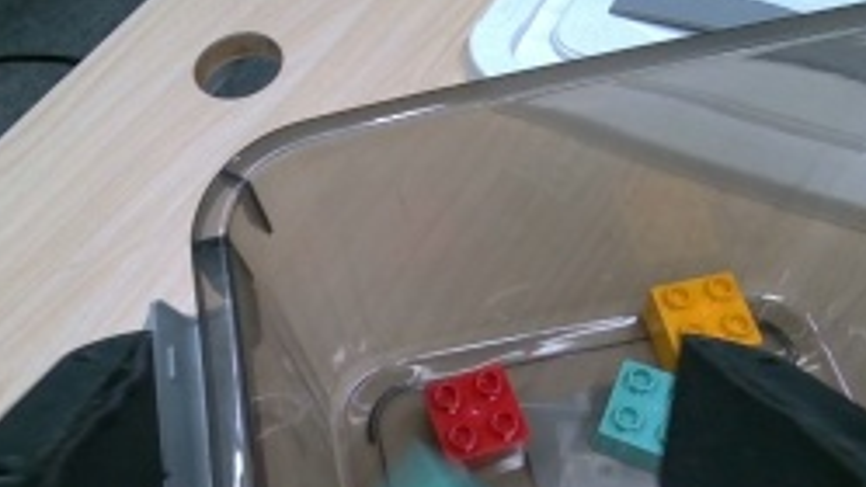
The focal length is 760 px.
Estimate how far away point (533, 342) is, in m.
0.312
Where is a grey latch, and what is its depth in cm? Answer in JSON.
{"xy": [189, 450], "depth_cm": 20.0}
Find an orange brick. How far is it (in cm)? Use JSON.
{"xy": [704, 307], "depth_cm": 28.8}
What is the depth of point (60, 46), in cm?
135.8
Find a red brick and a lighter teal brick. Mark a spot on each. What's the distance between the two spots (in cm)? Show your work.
Red brick: at (481, 412), depth ≈ 27.9 cm
Lighter teal brick: at (631, 408), depth ≈ 27.1 cm
Offset in the image plane ≈ 5.2 cm
Depth offset = 27.9 - 27.1 = 0.8 cm
Distance = √(offset in the image plane² + depth offset²) = √(5.2² + 0.8²) = 5.3 cm
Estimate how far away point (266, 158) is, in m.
0.211
